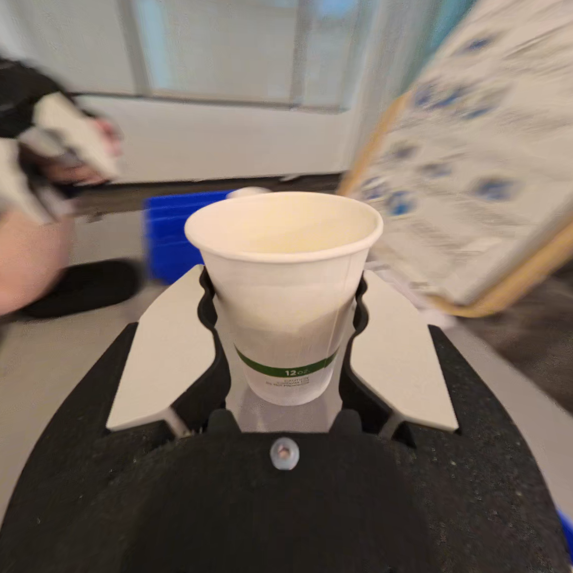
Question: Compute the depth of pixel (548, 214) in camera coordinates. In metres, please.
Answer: 0.257 meters

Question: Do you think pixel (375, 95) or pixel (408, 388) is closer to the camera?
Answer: Pixel (408, 388)

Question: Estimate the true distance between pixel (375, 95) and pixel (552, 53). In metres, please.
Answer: 3.340 meters

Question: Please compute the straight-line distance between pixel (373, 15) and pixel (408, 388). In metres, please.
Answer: 3.830 meters

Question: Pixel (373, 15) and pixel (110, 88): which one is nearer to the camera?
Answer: Pixel (110, 88)

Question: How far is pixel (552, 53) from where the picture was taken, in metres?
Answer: 0.269 meters

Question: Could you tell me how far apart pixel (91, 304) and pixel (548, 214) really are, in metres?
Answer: 0.652 meters

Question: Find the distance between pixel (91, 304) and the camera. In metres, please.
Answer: 0.421 meters

